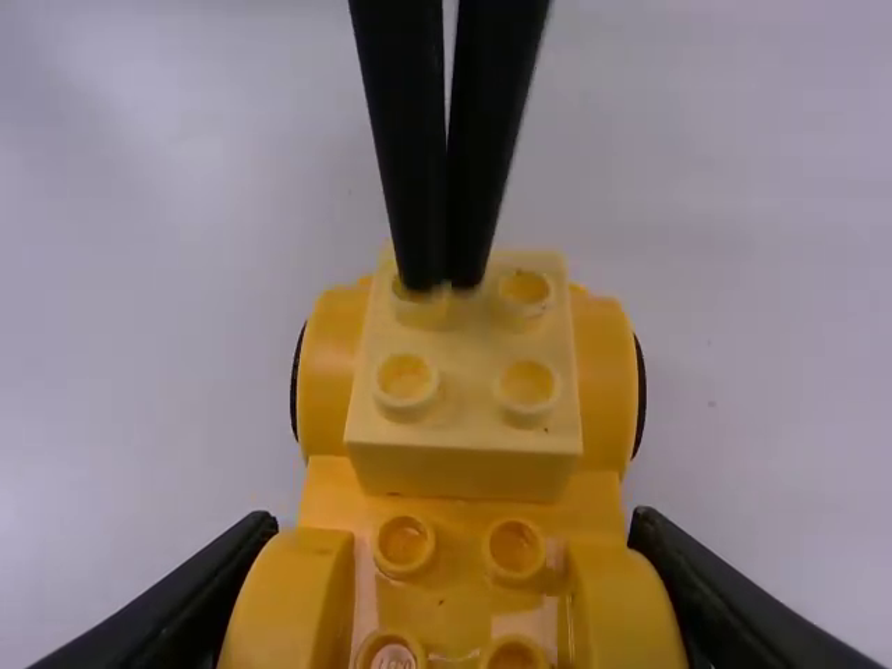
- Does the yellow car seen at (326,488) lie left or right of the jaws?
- I'd say left.
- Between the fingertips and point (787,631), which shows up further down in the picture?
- In the picture, point (787,631) appears further down.
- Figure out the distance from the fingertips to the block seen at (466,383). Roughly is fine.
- My estimate: 3 centimetres.
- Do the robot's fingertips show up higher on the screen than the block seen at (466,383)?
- No.
